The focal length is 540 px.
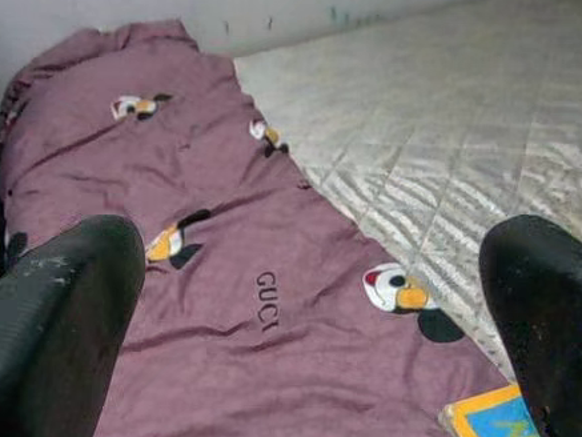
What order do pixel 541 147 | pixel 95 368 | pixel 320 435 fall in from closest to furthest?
pixel 95 368
pixel 320 435
pixel 541 147

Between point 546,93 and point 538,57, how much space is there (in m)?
0.19

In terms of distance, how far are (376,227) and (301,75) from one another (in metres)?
0.60

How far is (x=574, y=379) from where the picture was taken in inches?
2.89

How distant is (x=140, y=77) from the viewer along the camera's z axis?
113.4cm

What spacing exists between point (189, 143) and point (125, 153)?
11.2cm

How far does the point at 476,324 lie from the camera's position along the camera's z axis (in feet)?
1.89

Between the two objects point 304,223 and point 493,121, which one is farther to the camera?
point 493,121

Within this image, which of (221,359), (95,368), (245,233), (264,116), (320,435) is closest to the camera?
(95,368)

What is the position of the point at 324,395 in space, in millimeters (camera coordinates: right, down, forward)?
(30, 161, 497)

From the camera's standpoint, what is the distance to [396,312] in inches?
22.70

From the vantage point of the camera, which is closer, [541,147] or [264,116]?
[541,147]

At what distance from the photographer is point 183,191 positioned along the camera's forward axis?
820 mm

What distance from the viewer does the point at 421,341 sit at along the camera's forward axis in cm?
54.0

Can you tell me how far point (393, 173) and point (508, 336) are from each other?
75.7cm

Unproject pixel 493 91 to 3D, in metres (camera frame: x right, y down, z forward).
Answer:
(0.385, -0.242, 1.040)

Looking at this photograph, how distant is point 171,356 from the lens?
0.56 m

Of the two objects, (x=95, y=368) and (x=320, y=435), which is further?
(x=320, y=435)

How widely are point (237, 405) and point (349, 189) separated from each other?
404 mm

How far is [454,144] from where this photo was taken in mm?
891

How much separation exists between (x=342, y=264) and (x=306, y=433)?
22.6 cm

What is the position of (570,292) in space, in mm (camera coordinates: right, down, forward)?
(37, 10, 74)

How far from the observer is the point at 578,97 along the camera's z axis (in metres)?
0.98
